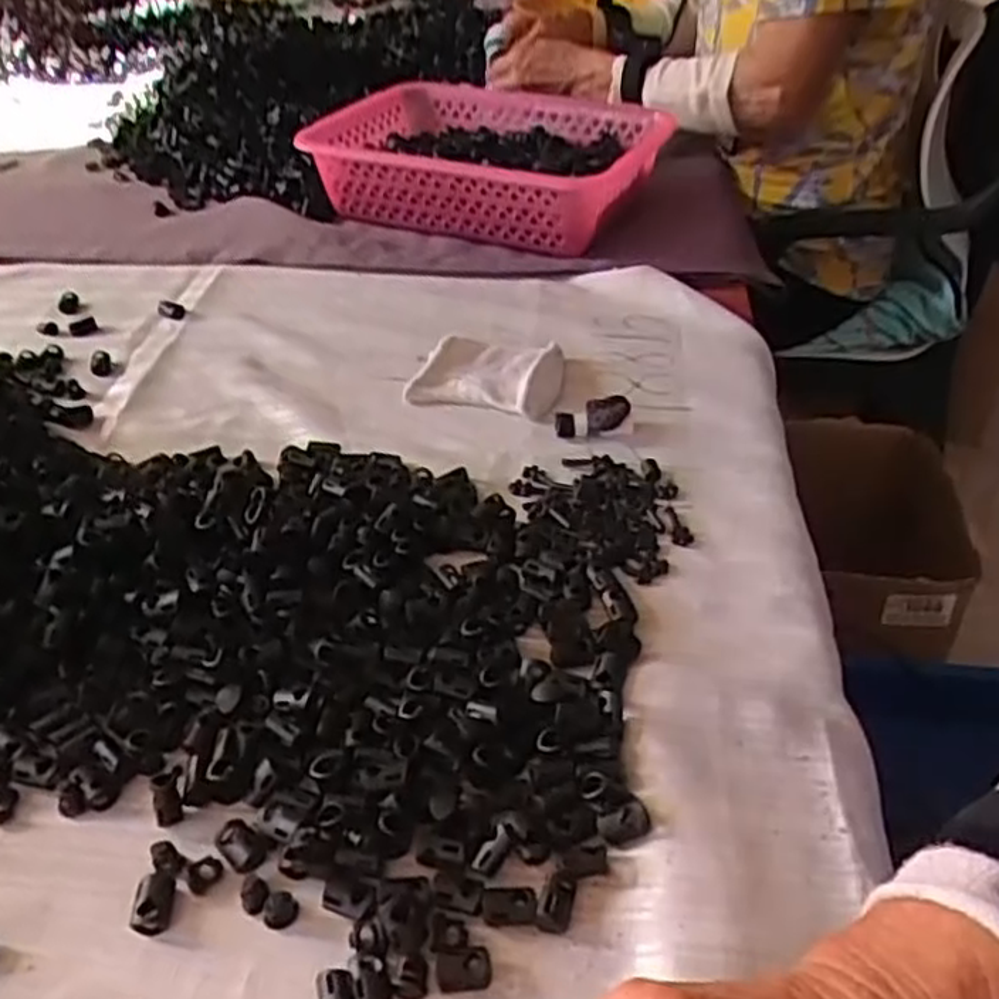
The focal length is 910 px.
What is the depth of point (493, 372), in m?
0.593
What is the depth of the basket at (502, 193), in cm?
74.6
